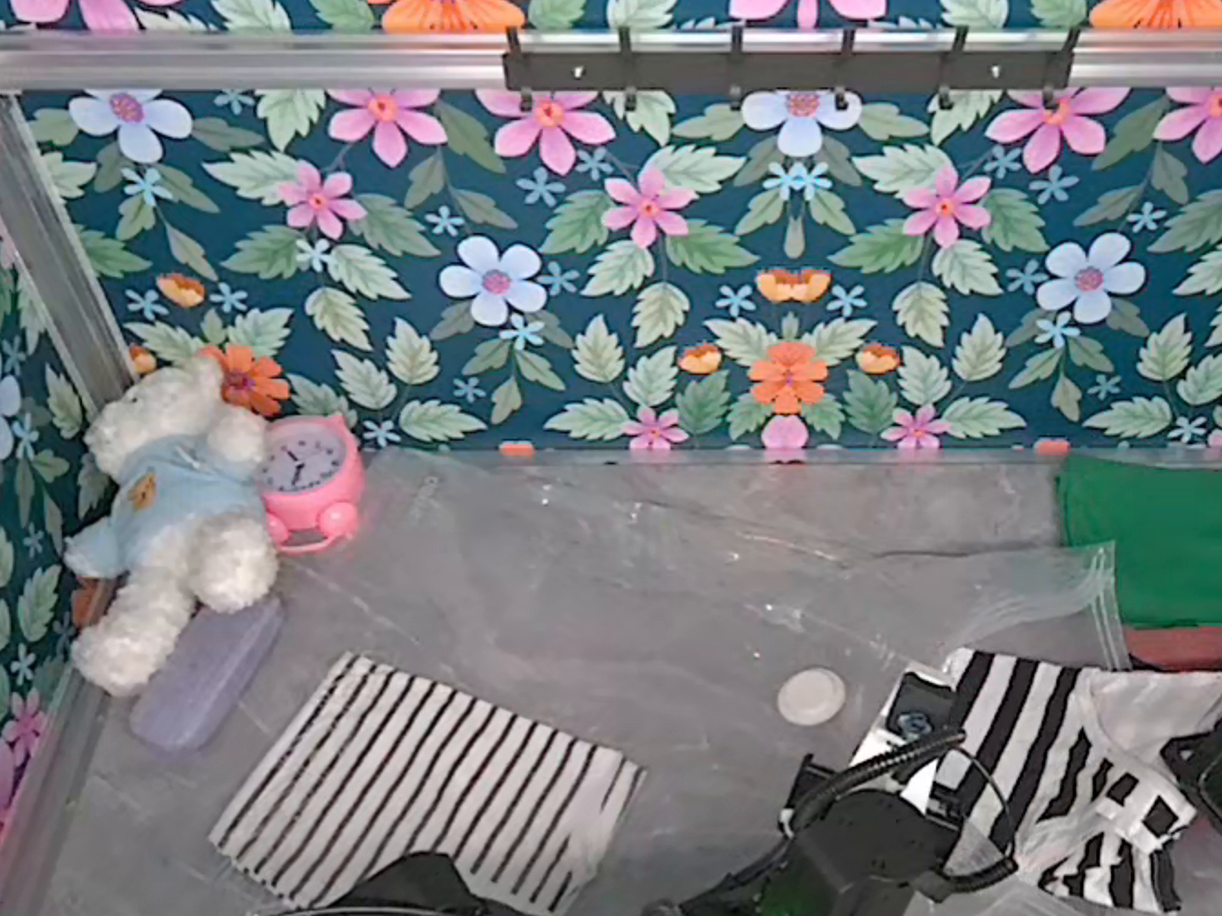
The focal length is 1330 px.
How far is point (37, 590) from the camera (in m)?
1.104
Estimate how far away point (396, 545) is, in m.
1.170
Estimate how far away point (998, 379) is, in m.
1.205
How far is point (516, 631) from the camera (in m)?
1.113
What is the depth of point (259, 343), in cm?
116.7
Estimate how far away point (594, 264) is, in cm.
111.1
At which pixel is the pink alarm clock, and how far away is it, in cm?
(308, 468), 118.9 cm
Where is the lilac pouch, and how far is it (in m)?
(223, 652), 1.047 m
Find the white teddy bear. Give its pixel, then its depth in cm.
(183, 525), 107.6 cm
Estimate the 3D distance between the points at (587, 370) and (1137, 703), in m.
0.551
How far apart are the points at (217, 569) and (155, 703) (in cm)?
12.2
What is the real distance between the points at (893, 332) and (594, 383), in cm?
26.7
